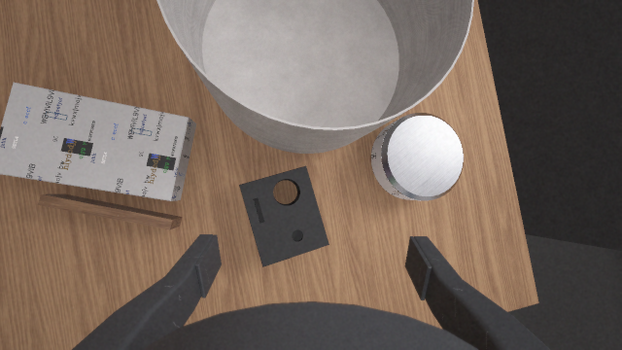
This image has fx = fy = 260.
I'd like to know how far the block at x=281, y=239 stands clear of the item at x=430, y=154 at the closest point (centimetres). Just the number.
7
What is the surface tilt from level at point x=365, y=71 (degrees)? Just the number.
0
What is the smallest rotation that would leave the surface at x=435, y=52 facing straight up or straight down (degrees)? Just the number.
90
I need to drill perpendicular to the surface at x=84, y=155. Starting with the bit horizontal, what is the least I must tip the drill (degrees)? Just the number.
90
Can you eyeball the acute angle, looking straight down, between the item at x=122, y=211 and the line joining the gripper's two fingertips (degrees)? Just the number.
12
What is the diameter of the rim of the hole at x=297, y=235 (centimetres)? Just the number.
1
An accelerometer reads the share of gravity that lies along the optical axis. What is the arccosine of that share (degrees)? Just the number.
9
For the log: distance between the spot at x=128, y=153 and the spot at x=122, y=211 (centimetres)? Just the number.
5
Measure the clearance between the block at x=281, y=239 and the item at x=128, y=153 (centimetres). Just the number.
5
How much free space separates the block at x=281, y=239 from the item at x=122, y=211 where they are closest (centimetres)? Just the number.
6
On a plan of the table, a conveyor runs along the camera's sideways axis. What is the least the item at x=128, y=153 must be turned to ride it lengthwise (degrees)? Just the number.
10
